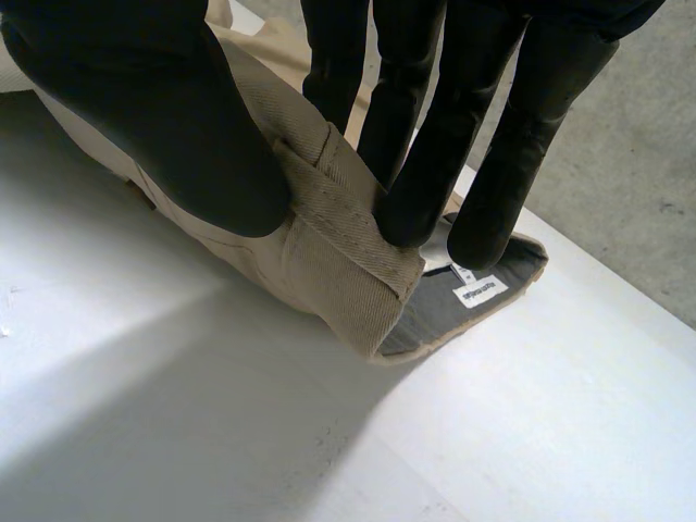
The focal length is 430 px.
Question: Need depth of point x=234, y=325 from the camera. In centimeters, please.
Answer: 18.3 cm

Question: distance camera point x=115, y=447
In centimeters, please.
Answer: 12.7 cm

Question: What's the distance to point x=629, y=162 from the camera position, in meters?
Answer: 0.562 m

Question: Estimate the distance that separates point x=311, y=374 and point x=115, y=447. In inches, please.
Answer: 3.1 in

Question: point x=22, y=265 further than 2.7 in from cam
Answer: Yes

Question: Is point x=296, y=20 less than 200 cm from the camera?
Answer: Yes

